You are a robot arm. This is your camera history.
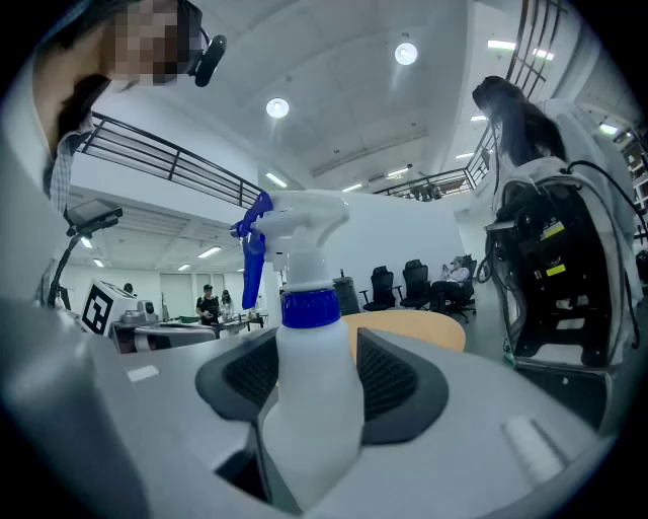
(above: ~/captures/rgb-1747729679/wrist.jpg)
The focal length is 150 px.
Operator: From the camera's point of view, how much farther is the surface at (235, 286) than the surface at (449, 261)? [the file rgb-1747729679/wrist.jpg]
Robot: 3.10 m
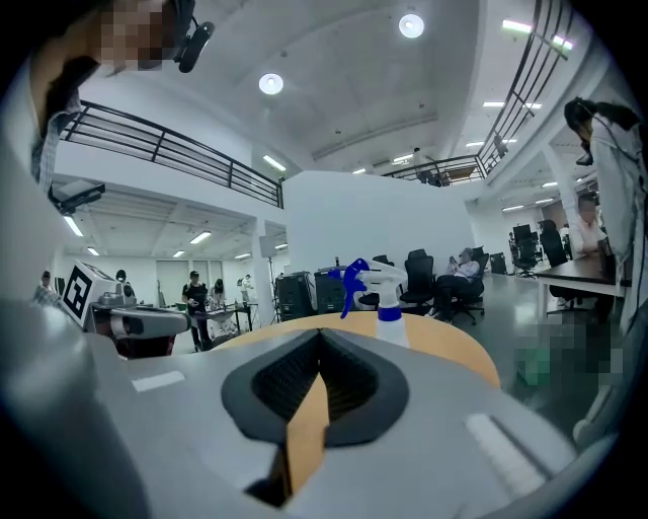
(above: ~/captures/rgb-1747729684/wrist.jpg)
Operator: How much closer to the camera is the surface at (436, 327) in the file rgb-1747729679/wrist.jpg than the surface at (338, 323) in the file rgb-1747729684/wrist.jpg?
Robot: 0.28 m
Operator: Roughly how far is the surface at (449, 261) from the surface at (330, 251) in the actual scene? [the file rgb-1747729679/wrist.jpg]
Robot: 2.43 m
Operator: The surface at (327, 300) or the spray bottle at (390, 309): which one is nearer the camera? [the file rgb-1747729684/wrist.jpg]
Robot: the spray bottle at (390, 309)
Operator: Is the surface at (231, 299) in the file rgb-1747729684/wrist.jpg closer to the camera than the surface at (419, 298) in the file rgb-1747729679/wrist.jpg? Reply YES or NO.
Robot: NO
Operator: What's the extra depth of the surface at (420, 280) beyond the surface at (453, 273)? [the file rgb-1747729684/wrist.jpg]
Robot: 0.31 m
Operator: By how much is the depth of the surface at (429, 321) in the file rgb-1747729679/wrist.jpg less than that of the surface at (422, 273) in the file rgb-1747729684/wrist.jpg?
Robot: 1.53 m
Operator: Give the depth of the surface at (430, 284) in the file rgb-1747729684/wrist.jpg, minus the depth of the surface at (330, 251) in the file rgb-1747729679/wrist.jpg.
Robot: -1.40 m
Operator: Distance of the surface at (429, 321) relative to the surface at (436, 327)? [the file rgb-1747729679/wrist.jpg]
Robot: 0.08 m
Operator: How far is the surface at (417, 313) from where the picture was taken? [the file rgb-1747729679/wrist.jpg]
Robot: 0.62 m
